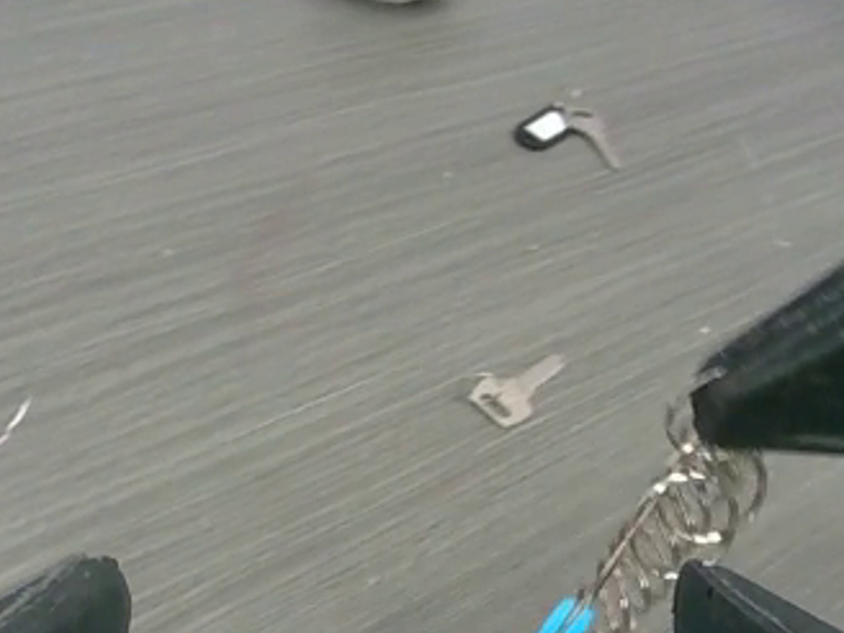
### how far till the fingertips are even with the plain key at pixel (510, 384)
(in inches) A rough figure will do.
9 inches

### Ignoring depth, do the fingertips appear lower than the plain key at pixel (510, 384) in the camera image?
yes

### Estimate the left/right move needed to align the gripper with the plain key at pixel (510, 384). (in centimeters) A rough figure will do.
4 centimeters right

